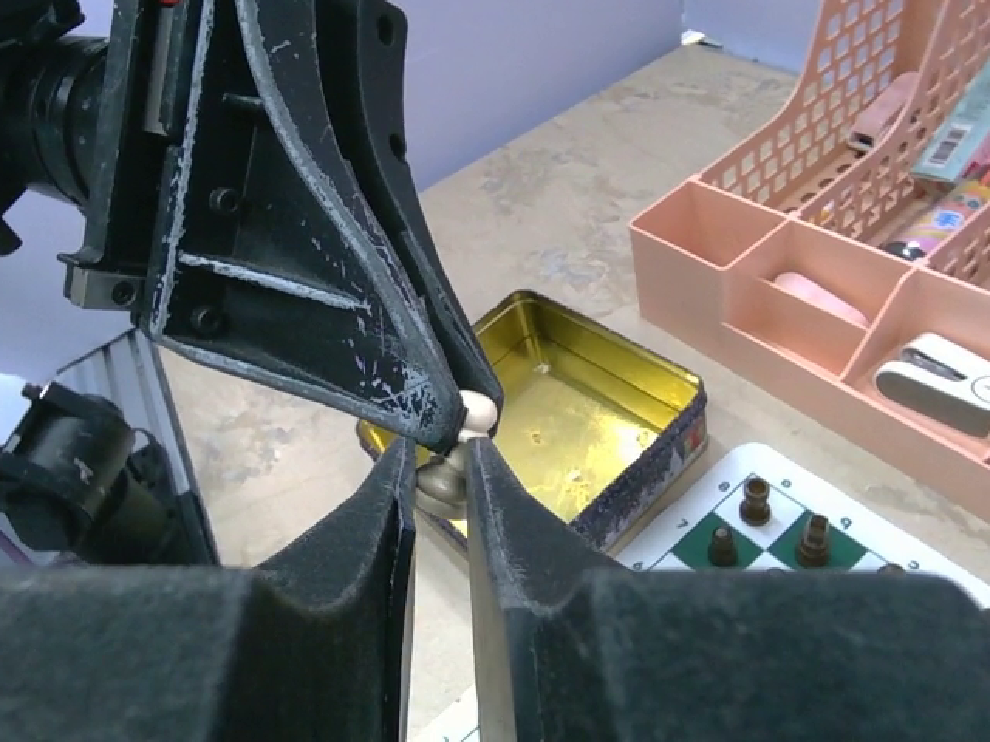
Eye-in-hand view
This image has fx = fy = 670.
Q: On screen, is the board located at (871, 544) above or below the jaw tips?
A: below
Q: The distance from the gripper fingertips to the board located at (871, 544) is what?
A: 32.2 cm
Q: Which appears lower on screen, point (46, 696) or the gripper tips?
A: point (46, 696)
